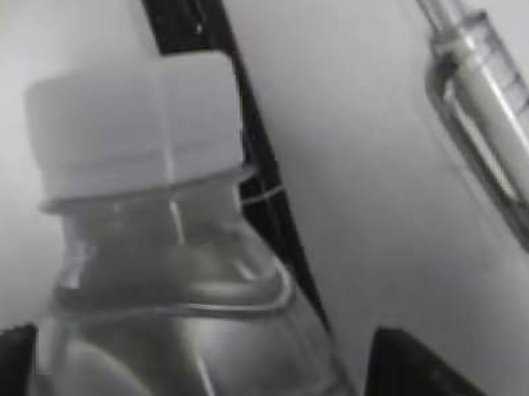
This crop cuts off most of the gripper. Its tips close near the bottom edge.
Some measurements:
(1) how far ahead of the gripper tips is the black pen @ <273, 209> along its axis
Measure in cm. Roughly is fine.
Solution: 2
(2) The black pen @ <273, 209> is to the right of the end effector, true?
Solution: Yes.
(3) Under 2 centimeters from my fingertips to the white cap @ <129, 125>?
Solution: No.
